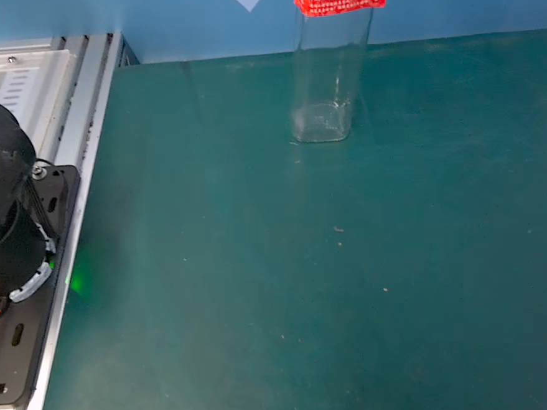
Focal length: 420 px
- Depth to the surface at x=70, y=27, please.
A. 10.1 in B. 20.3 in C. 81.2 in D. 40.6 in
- B
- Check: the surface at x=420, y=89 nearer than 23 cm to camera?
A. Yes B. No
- B
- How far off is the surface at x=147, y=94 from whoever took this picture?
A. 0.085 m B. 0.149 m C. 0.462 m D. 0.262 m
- C
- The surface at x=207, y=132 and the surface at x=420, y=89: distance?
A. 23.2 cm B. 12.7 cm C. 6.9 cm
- A
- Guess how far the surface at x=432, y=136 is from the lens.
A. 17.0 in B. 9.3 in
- A
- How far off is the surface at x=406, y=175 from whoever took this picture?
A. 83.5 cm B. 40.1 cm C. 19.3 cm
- B
